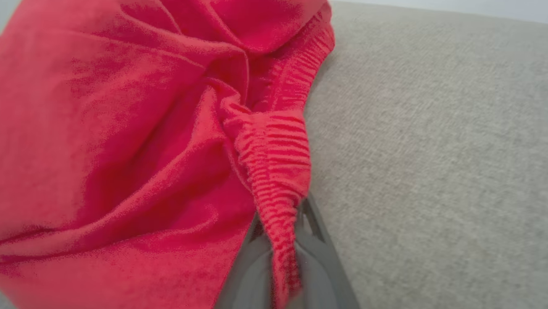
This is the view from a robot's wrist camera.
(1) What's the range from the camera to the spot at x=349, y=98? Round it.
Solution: Around 16 cm.
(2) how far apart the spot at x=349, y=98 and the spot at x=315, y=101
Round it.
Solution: Around 2 cm.
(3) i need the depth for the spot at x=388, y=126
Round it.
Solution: Around 14 cm.
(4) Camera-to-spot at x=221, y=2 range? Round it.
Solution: Around 16 cm.
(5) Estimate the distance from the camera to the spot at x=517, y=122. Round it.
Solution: Around 12 cm.
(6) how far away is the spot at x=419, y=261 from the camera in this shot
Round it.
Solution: Around 9 cm.
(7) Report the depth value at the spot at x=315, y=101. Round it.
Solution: Around 17 cm.
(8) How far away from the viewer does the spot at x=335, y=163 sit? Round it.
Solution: Around 13 cm.
